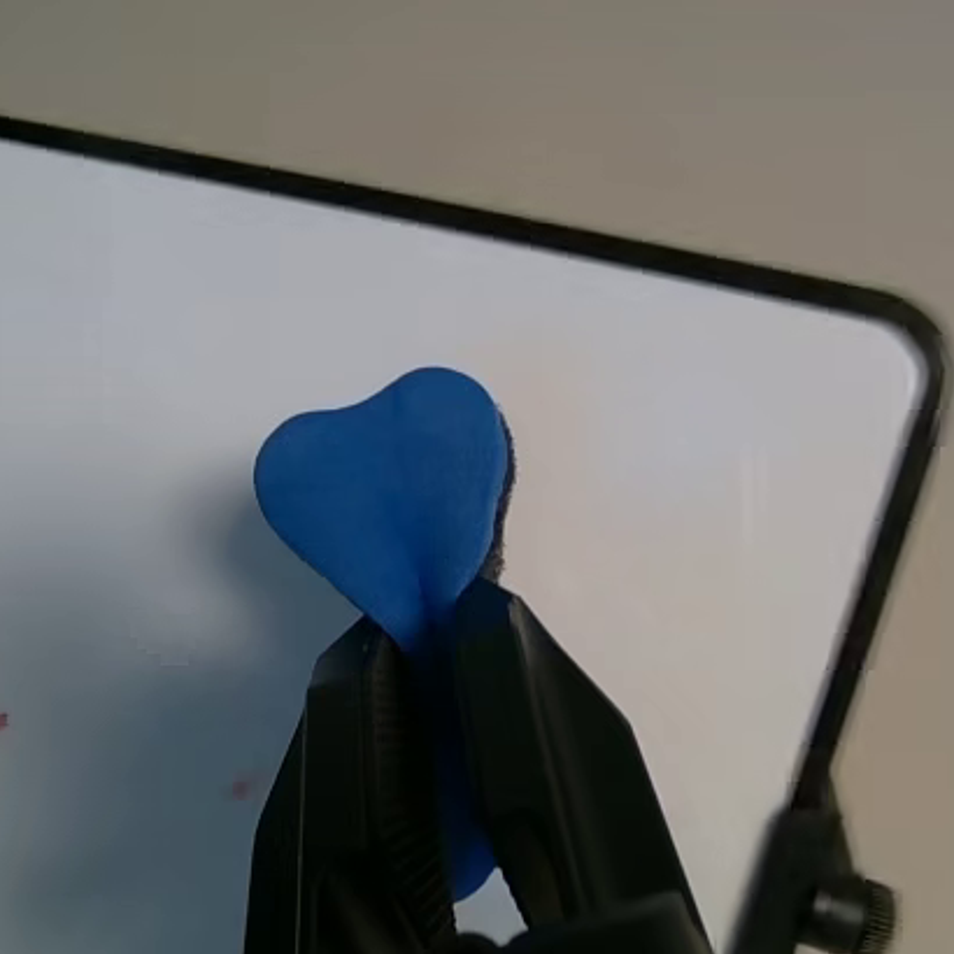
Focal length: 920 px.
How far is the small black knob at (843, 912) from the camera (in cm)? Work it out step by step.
Actual size ≈ 1.5 cm
Opposite edges: (814, 903), (893, 930)
Size in pixels = √((893 − 814)² + (930 − 903)²) = 83 px
Depth = focal length × actual size / size in pixels = 920 × 1.5 / 83 = 16.6 cm
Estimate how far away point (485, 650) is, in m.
0.11
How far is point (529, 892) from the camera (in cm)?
8.5
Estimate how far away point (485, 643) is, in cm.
11.1
